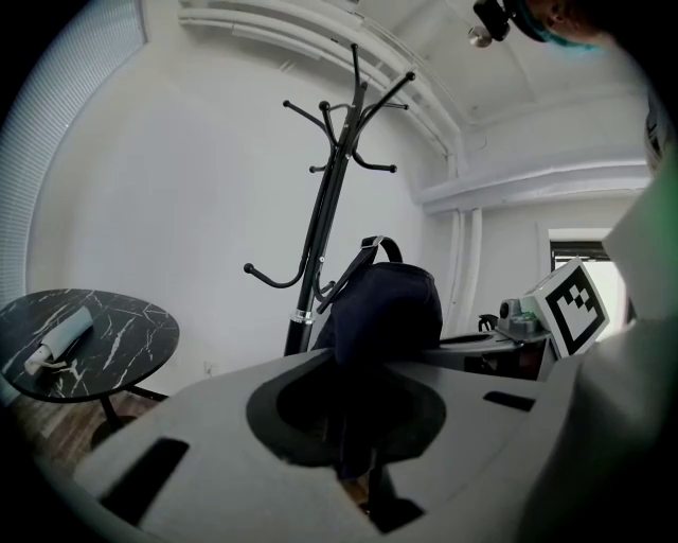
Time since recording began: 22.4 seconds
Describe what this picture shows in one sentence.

A wide-angle view of a white-walled room shows a black coat rack, a dark bag, a round black marble-patterned table and a board with a black-and-white square marker.

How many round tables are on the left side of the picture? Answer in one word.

One

Is the camera closer to pixel column 324, row 189 than to pixel column 450, row 188?

yep

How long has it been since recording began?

It has been 22.4 seconds since recording began.

Give the depth of pixel column 349, row 135 relative to the camera. I need it in m. Tell me briefly.

Roughly 0.319 m.

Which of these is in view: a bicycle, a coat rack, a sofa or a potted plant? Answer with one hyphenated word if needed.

Coat-rack

